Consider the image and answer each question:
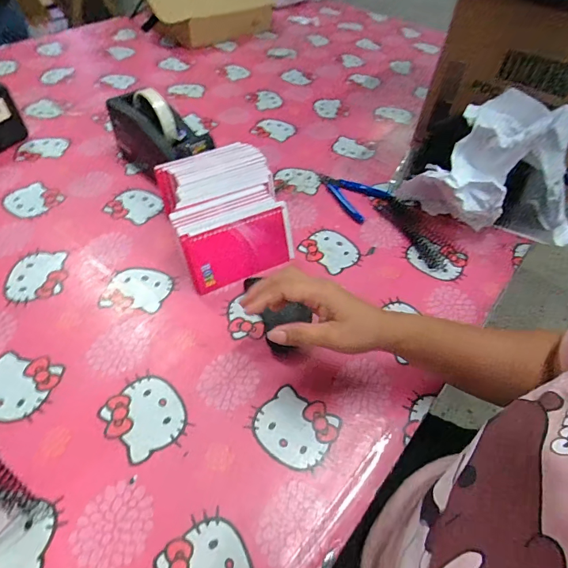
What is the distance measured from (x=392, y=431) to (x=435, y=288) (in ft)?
0.698

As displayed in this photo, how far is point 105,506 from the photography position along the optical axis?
13.59 inches

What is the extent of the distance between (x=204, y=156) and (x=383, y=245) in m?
0.283

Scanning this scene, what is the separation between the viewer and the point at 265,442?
0.389m

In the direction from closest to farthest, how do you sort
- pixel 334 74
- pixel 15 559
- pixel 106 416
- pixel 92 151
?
pixel 15 559 → pixel 106 416 → pixel 92 151 → pixel 334 74

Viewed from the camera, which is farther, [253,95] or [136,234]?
[253,95]

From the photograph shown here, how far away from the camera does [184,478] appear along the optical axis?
363 mm

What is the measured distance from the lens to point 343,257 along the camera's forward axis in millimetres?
553

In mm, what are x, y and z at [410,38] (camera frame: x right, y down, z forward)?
(357, -693, 1111)

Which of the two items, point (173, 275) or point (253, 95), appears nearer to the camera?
point (173, 275)

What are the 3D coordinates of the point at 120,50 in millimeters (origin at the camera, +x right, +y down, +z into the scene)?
(-407, -579, 979)

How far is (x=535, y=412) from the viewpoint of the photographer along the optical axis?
26.5 centimetres

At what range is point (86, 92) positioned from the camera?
2.775 feet

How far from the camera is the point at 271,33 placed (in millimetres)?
1092

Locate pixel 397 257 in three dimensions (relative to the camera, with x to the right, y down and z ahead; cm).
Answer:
(16.0, -3.7, 55.8)

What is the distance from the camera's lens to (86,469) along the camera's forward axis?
0.364m

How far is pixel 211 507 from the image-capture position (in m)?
0.349

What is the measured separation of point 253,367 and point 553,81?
59.1 cm

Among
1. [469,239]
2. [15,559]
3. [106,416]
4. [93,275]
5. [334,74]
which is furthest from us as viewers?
[334,74]

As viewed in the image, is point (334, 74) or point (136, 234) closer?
point (136, 234)

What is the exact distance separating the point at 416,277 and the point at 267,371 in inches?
9.76

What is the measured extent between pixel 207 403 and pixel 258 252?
0.653 feet

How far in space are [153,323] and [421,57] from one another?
102.4cm
